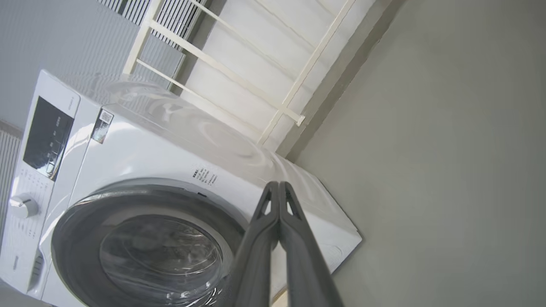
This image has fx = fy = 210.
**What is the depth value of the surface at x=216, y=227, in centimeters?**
45.2 cm, roughly.

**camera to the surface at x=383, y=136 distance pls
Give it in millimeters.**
Estimated at 725 mm.

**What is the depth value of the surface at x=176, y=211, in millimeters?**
Close to 425 mm.

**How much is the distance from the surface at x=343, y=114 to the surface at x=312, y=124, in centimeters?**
Somewhere around 18.8 cm.

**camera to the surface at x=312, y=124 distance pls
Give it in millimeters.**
Depth: 1178 mm.

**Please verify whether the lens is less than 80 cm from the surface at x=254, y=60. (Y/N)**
N

